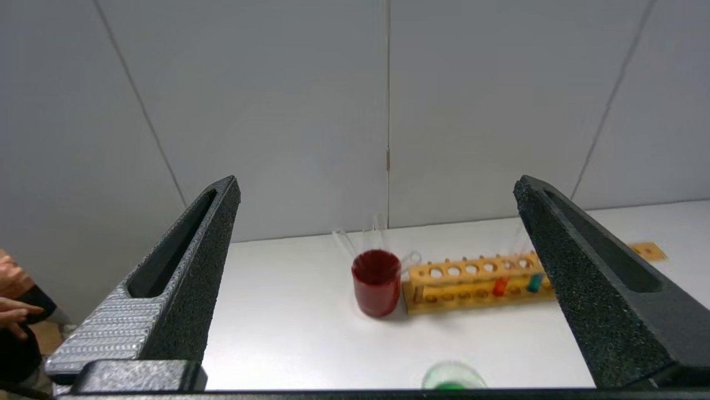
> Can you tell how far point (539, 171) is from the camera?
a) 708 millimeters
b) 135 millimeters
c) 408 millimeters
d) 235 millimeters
a
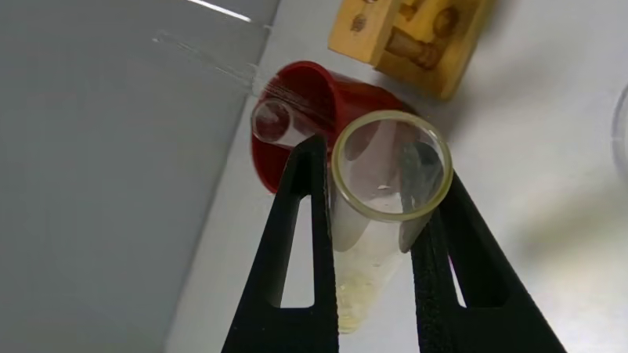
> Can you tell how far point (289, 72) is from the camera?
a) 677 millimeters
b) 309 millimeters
b
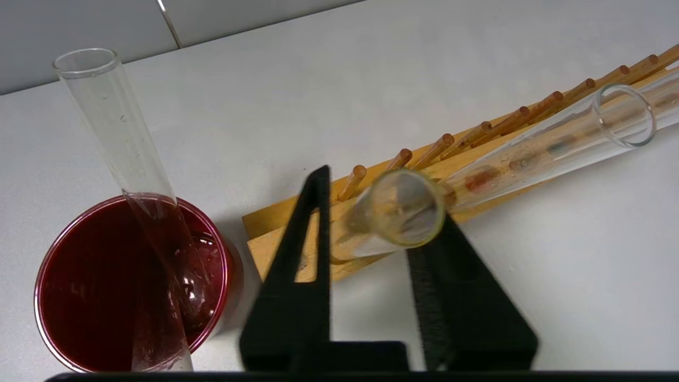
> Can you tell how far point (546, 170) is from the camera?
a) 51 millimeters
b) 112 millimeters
b
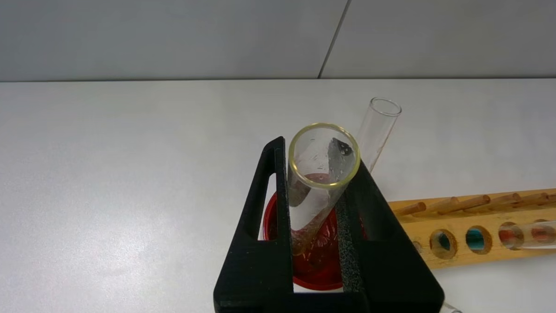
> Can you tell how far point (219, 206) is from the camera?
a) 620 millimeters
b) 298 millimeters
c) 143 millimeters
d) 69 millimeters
b
